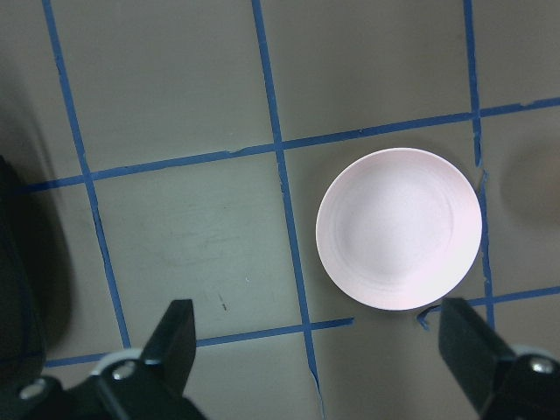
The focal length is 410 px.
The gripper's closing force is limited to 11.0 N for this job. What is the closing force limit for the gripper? 11.0 N
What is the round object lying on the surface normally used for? It is normally used for holding or serving food.
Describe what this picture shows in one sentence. A pale pink round plate sits on a grey-beige surface marked with a blue grid, with dark gripper fingers at the bottom edge of the view.
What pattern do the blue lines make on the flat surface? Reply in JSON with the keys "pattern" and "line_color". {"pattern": "grid", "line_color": "blue"}
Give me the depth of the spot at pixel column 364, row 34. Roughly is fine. 472 millimeters
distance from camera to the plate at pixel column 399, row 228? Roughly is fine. 505 millimeters
